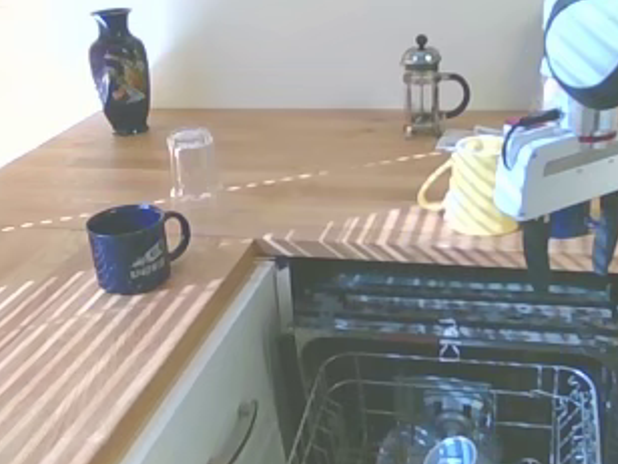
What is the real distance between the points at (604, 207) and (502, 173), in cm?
15.4
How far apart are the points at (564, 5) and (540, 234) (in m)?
0.249
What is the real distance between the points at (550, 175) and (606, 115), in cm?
7.4
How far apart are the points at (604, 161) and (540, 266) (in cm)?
12.0
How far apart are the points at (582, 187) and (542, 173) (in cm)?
6.0
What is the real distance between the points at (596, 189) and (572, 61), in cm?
22.2
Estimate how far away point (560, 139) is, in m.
0.746
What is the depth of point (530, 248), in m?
0.803
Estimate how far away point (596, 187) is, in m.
0.791
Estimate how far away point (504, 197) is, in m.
0.752
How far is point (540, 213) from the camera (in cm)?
77.4
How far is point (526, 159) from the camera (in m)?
0.732
